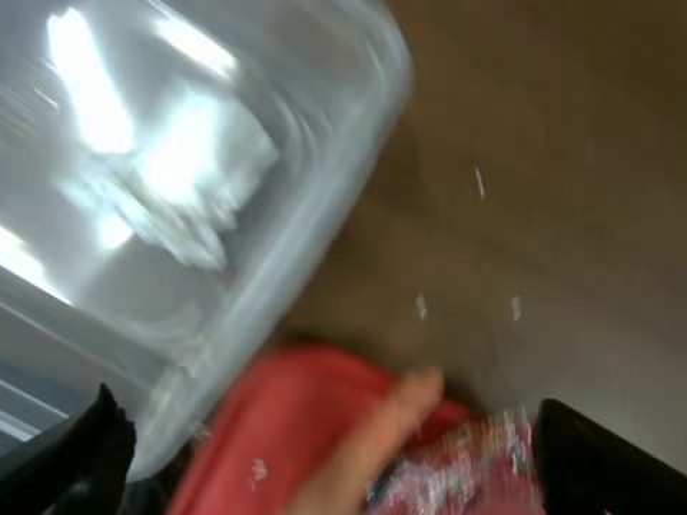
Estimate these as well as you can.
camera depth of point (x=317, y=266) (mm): 271
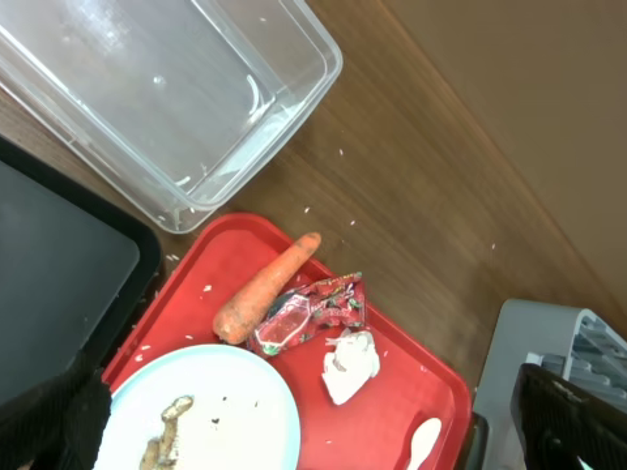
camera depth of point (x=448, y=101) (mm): 572
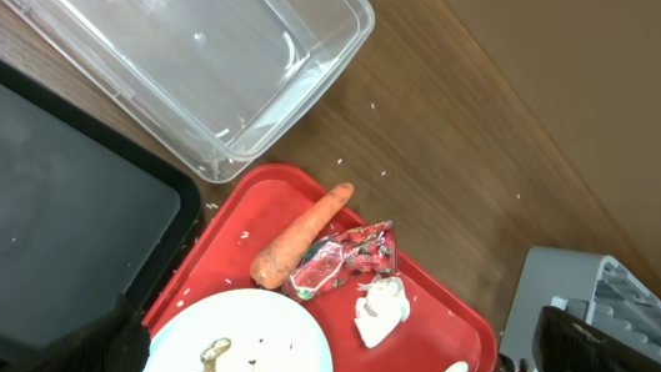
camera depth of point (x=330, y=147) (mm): 439
